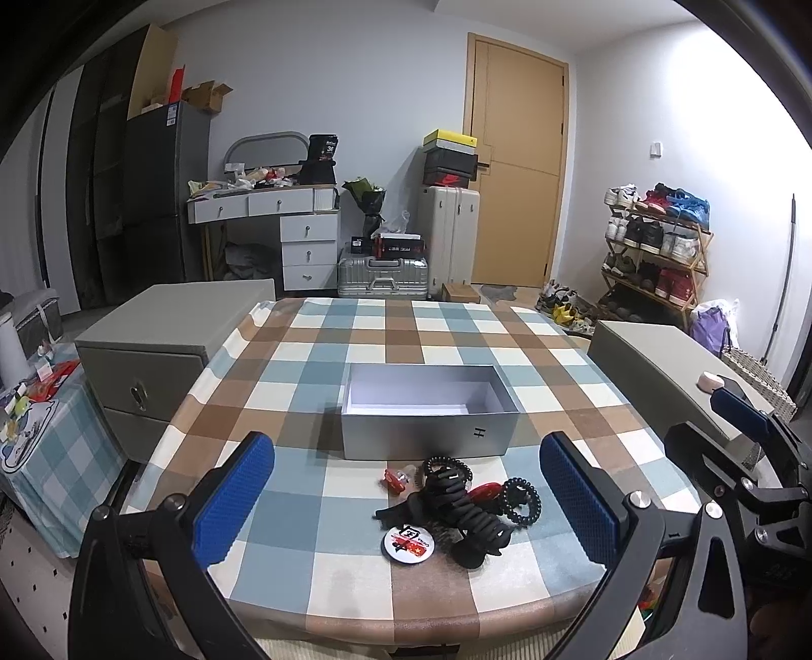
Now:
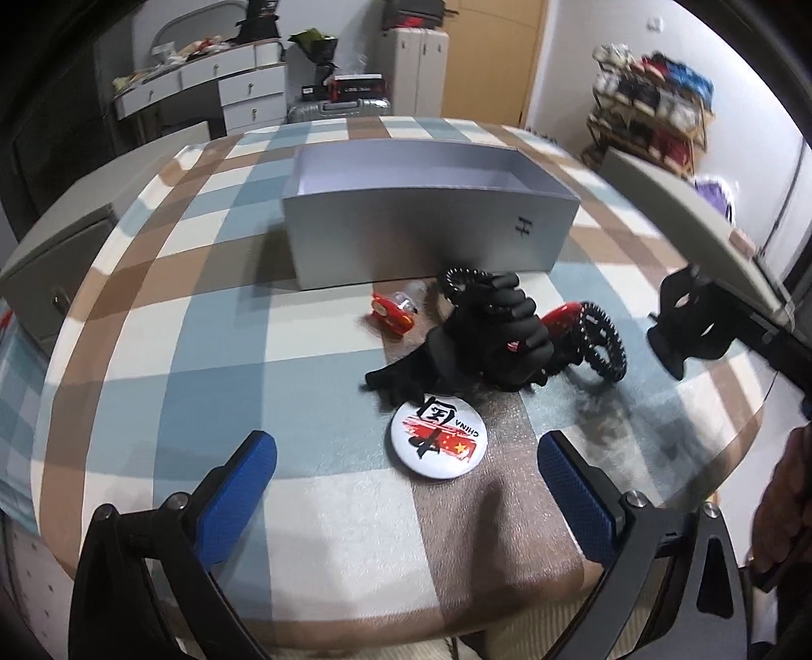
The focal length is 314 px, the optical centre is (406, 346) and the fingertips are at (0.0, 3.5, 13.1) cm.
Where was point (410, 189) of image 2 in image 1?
[412, 416]
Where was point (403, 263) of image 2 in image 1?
[406, 451]
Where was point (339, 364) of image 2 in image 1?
[362, 503]
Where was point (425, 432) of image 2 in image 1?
[401, 541]
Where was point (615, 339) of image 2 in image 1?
[536, 499]
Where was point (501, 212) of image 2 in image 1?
[465, 426]
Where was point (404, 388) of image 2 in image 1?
[394, 520]
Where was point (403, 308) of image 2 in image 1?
[400, 480]
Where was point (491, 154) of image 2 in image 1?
[477, 371]
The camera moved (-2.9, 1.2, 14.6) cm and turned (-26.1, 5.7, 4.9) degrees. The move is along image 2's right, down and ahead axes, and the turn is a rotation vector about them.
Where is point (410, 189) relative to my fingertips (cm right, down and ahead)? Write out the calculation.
Same point in image 1: (412, 416)
Lens distortion: too large to triangulate
Depth ≈ 14.5 cm
Right of the camera ≈ 0.2 cm
Down from the camera ≈ -8.0 cm
Offset = (right, down, depth) − fingertips = (0.2, -8.0, 14.5) − (0.0, 3.5, 13.1) = (0.2, -11.5, 1.4) cm
If I closed now, would that point be between the fingertips? no
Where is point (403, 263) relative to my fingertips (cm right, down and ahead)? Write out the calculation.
Same point in image 1: (406, 451)
Lens distortion: too large to triangulate
Depth ≈ 18.3 cm
Right of the camera ≈ -0.2 cm
Down from the camera ≈ -5.0 cm
Offset = (right, down, depth) − fingertips = (-0.2, -5.0, 18.3) − (0.0, 3.5, 13.1) = (-0.2, -8.5, 5.2) cm
If I closed now, would that point be between the fingertips? no
